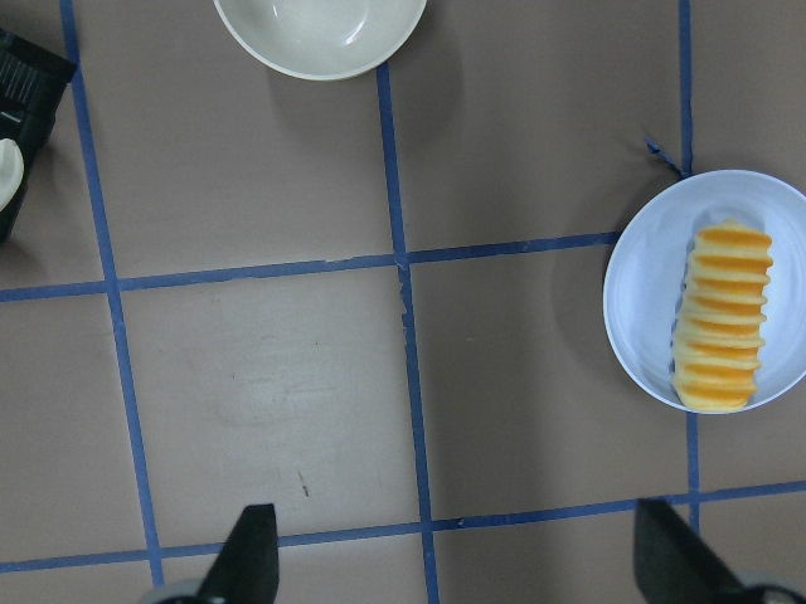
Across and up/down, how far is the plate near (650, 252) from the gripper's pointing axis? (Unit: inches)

7.5 inches to the right and 2.5 inches up.

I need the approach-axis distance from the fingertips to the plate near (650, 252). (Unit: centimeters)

About 34.0 centimeters.

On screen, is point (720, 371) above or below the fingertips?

Above.

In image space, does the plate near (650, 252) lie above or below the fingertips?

Above.

